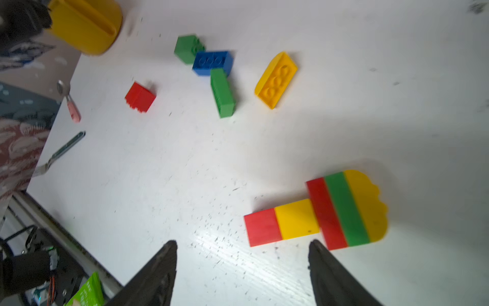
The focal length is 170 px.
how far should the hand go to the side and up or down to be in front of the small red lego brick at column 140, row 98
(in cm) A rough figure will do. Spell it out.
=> twenty centimetres to the left and three centimetres up
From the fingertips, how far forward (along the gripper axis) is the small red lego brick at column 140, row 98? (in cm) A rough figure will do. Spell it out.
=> twenty-seven centimetres
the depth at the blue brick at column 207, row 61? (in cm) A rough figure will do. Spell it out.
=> twenty-nine centimetres
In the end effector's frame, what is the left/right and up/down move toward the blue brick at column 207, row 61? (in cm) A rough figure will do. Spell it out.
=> six centimetres to the left and nine centimetres up
